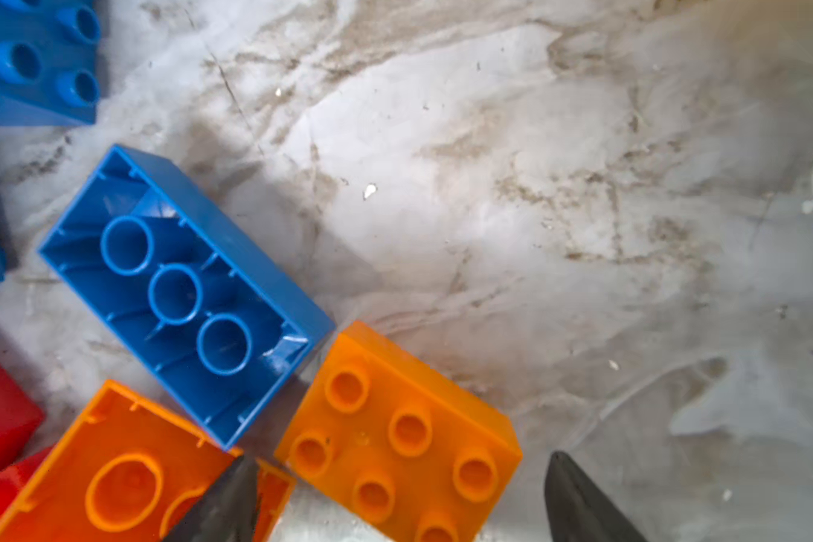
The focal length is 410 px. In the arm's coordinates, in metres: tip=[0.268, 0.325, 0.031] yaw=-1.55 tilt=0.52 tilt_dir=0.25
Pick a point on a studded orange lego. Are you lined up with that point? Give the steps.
Studded orange lego: pixel (400, 449)
Going straight down, the gripper lands at: (404, 477)
Gap right in the image ≈ 0.000 m
Gap up in the image ≈ 0.010 m
Image right, in the arm's axes = (cos(yaw), sin(yaw)) = (cos(-1.55), sin(-1.55)) = (0.021, -1.000)
Image up, in the arm's axes = (-sin(yaw), cos(yaw)) = (1.000, 0.021)
Move = gap right × image right + gap up × image up = 0.000 × (0.021, -1.000) + 0.010 × (1.000, 0.021) = (0.010, 0.000) m
New position = tip + move = (0.268, 0.325) + (0.010, 0.000) = (0.278, 0.325) m
Length of the move = √(0.010² + 0.000²) = 0.010 m
Lined up (within 0.02 m)? 0.010 < 0.02, so yes
